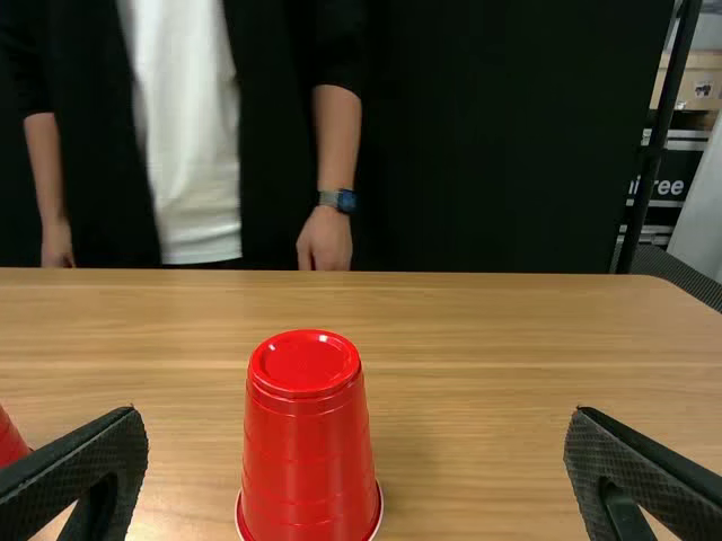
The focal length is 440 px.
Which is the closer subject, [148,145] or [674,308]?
[674,308]

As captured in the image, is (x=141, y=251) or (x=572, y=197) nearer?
(x=141, y=251)

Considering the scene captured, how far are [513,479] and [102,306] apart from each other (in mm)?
494

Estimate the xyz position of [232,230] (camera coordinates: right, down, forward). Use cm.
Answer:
(-18.7, -6.5, 68.0)

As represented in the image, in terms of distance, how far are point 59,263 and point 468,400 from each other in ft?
2.185

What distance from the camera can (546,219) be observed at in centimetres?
85.5

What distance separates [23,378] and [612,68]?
3.137 feet

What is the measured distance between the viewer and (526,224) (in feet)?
2.806

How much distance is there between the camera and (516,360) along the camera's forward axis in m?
0.442

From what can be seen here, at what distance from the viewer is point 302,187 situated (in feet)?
2.224

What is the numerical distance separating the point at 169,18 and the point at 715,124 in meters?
2.231

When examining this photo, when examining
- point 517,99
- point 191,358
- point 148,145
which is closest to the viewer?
point 191,358

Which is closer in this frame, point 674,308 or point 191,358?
point 191,358

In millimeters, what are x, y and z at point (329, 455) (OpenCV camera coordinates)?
(-13, 98, 233)

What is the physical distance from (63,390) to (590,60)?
898mm

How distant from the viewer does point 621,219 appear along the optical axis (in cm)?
87.9

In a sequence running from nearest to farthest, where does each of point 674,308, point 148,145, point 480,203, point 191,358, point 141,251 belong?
1. point 191,358
2. point 674,308
3. point 148,145
4. point 141,251
5. point 480,203

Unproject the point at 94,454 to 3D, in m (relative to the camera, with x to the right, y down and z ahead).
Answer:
(-0.047, 0.033, 0.078)

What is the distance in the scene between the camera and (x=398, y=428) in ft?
1.158

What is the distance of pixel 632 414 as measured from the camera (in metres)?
0.371

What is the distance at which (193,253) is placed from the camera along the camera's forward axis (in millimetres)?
685

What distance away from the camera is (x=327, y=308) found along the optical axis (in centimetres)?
54.0

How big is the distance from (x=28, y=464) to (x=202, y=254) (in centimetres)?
65.0
